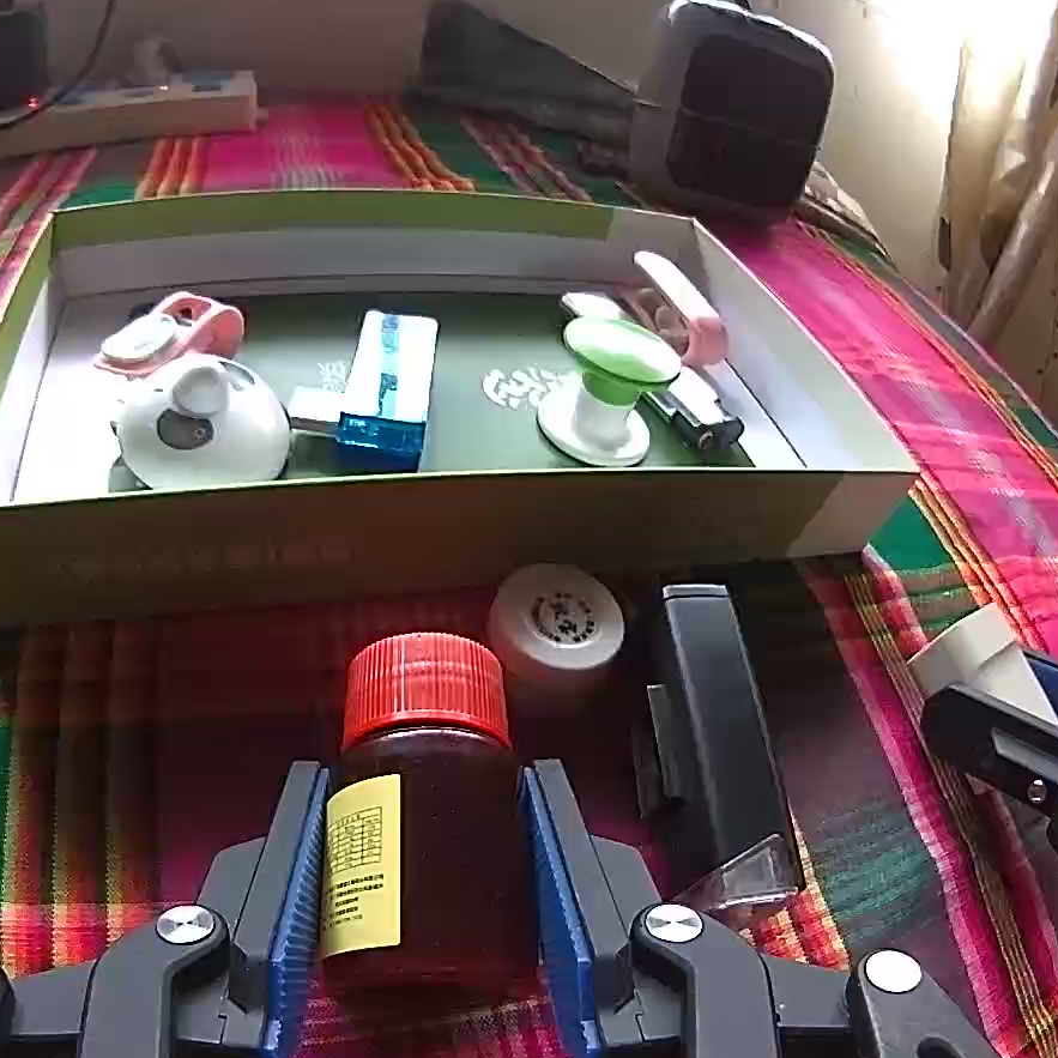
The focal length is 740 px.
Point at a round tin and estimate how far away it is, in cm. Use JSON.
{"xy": [557, 624], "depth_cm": 14.2}
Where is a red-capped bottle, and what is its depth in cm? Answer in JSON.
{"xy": [423, 810], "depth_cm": 9.9}
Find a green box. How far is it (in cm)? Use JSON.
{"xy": [423, 534], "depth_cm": 14.7}
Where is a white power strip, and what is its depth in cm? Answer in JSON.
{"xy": [64, 121], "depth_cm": 32.8}
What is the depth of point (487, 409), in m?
0.209
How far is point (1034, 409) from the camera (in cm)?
31.9
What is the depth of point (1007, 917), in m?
0.127
